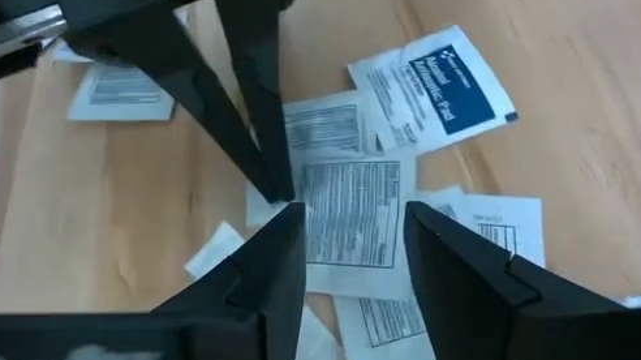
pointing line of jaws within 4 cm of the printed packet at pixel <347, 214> Yes
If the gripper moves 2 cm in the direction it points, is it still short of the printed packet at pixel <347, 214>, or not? Yes
